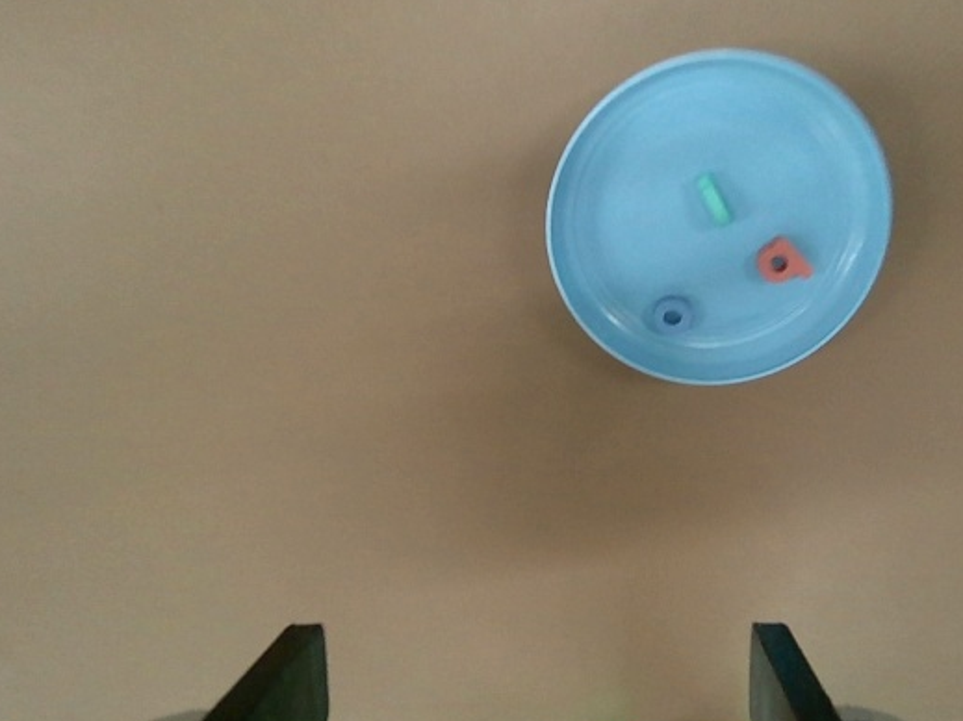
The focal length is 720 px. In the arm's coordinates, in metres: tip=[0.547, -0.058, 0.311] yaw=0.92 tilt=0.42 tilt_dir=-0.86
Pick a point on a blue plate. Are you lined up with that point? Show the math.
Blue plate: pixel (722, 154)
Where the gripper would land: (613, 223)
Offset right in the image ≈ 0.063 m
Offset up in the image ≈ 0.041 m
Image right, in the arm's axes = (cos(yaw), sin(yaw)) = (cos(0.92), sin(0.92)) = (0.606, 0.796)
Image up, in the arm's axes = (-sin(yaw), cos(yaw)) = (-0.796, 0.606)
Move = offset right × image right + offset up × image up = 0.063 × (0.606, 0.796) + 0.041 × (-0.796, 0.606) = (0.006, 0.075) m
New position = tip + move = (0.547, -0.058) + (0.006, 0.075) = (0.553, 0.017) m
Length of the move = √(0.006² + 0.075²) = 0.075 m
Lined up (within 0.02 m)? 0.075 ≥ 0.02, so no
